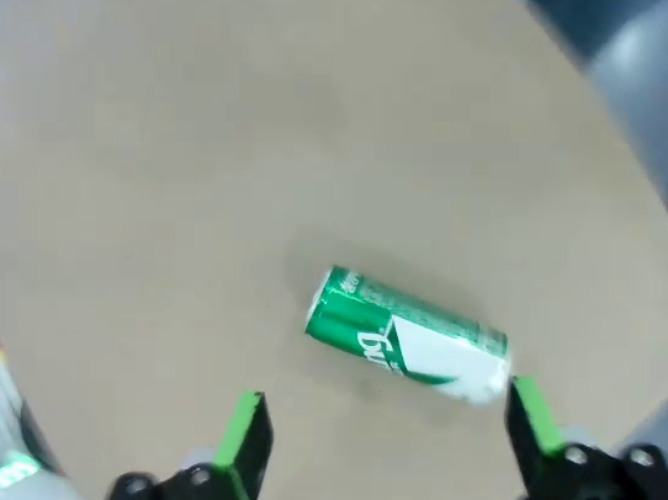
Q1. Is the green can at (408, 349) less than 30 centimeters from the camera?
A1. Yes.

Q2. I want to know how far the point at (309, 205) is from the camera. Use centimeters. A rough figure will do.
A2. 34 centimeters.

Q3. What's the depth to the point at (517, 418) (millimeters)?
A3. 118 millimeters.

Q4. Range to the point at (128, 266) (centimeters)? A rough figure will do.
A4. 36 centimeters.

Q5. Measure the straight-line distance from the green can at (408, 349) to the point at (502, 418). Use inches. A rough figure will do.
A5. 6 inches.

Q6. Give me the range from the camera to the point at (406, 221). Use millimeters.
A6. 328 millimeters.

